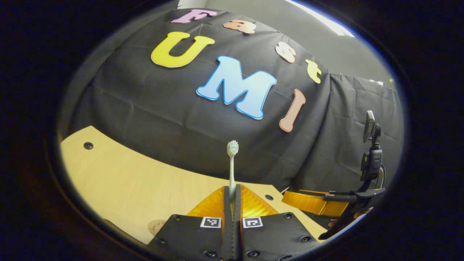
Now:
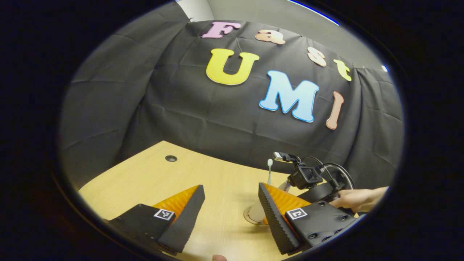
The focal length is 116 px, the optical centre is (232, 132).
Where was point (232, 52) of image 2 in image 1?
[188, 35]
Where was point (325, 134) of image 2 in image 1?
[277, 136]
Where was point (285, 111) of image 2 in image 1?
[227, 101]
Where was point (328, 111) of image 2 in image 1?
[284, 109]
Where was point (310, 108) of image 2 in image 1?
[260, 102]
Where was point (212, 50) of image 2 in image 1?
[169, 33]
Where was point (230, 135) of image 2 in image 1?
[156, 126]
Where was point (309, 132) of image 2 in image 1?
[256, 131]
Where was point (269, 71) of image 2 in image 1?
[220, 57]
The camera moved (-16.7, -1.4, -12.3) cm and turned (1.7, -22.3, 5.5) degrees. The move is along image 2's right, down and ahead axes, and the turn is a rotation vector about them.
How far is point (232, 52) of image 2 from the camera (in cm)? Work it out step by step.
Match in image 1: (188, 35)
Lens distortion: too large to triangulate
Estimated depth ~ 68.7 cm
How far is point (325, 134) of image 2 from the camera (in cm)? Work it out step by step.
Match in image 1: (277, 136)
Lens distortion: too large to triangulate
Estimated depth ~ 70.4 cm
